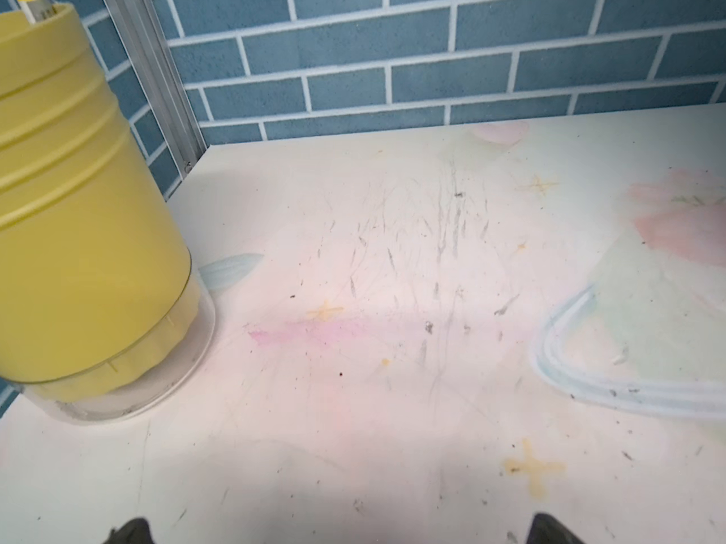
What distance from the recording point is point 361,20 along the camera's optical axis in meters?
0.40

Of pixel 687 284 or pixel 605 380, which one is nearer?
pixel 605 380

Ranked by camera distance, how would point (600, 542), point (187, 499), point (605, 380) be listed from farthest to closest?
point (605, 380) > point (187, 499) > point (600, 542)

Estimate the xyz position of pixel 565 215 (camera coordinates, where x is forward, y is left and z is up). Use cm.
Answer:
(28.5, -14.3, 3.6)

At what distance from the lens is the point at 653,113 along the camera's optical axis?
379 millimetres

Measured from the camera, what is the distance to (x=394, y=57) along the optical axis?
1.373 feet

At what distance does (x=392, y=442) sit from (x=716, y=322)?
18.0 centimetres

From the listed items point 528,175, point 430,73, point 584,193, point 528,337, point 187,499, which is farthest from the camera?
point 430,73

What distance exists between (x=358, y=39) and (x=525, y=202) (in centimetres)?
24.3

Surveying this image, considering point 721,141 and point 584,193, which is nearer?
point 584,193

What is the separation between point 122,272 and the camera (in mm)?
162

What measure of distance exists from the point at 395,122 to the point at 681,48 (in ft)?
0.88

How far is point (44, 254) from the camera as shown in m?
0.14

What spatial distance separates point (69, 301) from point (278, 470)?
113 mm

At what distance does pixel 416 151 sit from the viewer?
1.240 ft

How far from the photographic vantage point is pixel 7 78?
0.383ft

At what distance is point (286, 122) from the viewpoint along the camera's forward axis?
470 millimetres

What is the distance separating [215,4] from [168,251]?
332 mm

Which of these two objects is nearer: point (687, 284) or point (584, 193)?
point (687, 284)

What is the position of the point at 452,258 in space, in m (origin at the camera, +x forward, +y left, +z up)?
(0.264, -0.060, 0.007)

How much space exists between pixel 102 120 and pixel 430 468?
0.19 metres

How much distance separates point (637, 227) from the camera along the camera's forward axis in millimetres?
269

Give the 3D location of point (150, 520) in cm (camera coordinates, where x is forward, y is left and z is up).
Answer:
(15.8, 9.6, -10.5)
